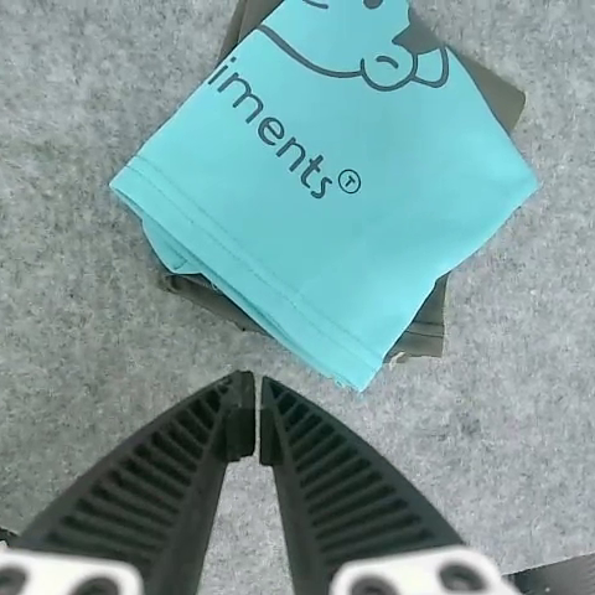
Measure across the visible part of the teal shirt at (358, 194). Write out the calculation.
True size ~ 13.9 cm
Edge pixels: (214, 71), (447, 270)
Size in the image = sqrt((447 - 214)**2 + (270 - 71)**2) = 306 px
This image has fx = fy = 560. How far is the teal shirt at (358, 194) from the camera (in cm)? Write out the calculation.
Depth = focal length * true size / size in the image = 560 * 13.9 / 306 = 25.4 cm
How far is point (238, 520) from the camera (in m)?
0.302
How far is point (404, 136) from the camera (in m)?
0.273
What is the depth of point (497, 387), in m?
0.344
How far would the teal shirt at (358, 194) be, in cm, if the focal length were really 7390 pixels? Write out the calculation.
Depth = focal length * true size / size in the image = 7390 * 13.9 / 306 = 335.7 cm
